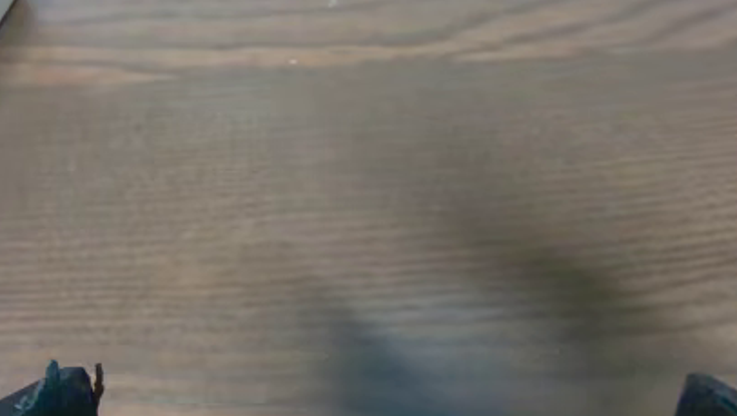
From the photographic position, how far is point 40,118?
0.291 meters

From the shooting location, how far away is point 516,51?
0.981 feet

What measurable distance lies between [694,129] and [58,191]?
287 mm

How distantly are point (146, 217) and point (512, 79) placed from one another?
182 mm

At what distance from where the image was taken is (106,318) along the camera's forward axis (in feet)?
0.745

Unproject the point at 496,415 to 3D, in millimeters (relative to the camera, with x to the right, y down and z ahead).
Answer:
(43, 70, 197)

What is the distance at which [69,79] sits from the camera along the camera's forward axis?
306 millimetres

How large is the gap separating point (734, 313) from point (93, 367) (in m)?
0.236

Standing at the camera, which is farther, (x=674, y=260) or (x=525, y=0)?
(x=525, y=0)

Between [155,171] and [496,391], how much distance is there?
0.570 feet

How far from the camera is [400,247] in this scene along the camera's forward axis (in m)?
0.237

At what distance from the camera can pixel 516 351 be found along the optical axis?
0.688 ft

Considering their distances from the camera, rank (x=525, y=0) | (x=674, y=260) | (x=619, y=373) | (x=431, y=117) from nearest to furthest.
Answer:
(x=619, y=373)
(x=674, y=260)
(x=431, y=117)
(x=525, y=0)

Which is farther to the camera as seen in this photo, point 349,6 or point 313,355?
point 349,6

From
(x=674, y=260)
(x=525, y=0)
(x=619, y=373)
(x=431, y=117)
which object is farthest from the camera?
(x=525, y=0)

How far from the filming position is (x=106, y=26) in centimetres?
33.1

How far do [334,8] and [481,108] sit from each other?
0.109 m

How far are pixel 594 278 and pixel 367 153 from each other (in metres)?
0.110

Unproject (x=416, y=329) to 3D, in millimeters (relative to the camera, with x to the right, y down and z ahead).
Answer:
(18, 45, 217)

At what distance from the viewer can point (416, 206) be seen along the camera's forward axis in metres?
0.248

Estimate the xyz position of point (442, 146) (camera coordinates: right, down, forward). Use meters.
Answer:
(0.034, -0.028, 0.266)

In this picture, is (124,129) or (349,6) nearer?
(124,129)

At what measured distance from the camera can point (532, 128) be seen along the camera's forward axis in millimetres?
269
